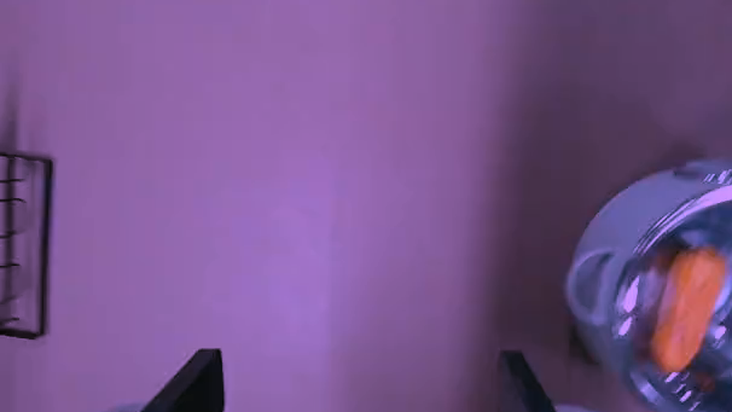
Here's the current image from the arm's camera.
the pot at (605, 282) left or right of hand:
Right.
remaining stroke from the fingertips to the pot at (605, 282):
25.6 centimeters.
